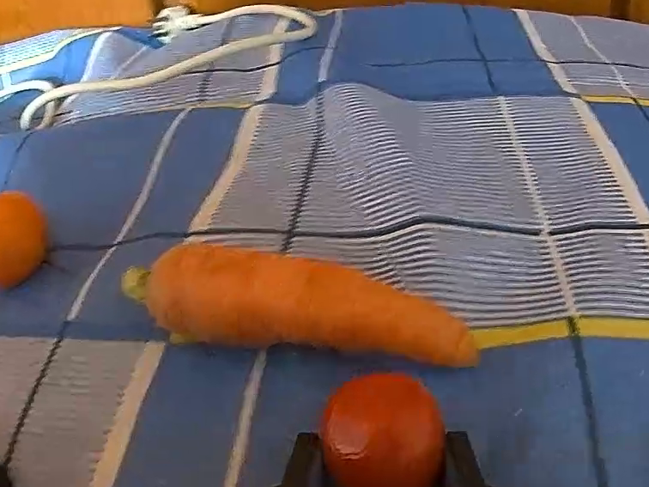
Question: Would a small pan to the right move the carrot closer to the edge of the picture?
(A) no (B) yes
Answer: B

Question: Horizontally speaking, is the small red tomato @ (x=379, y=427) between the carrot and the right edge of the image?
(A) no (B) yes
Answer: B

